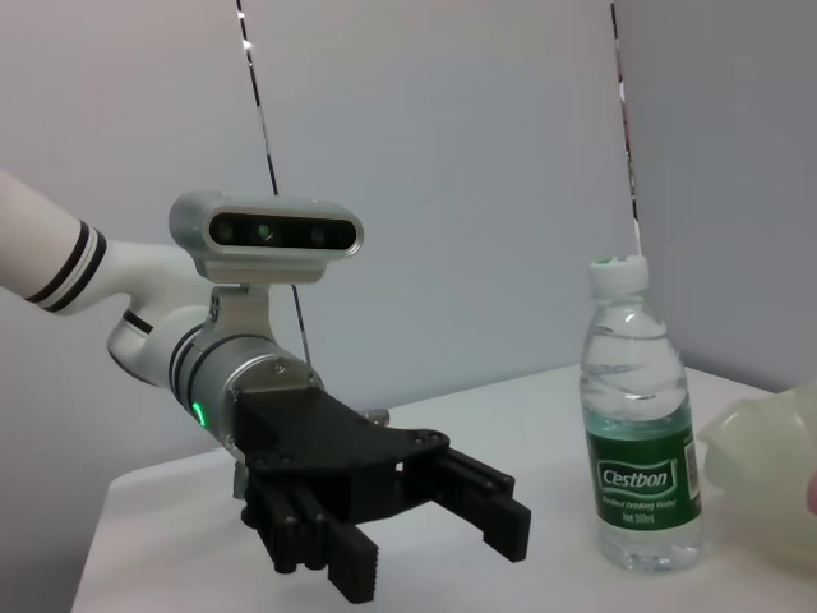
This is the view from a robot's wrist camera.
Question: Ranking the objects by how close they appear to the image's bottom edge, closest first, does the bottle at pixel column 633, row 377 rank above the white cap at pixel column 614, row 275?
Answer: yes

Question: In a left-to-right mirrored copy of this picture, which half holds the white cap at pixel column 614, row 275: right or left?
Answer: left

Question: Is the strip of image to the left of the bottle at pixel column 633, row 377 wider than the strip to its right?
Answer: yes

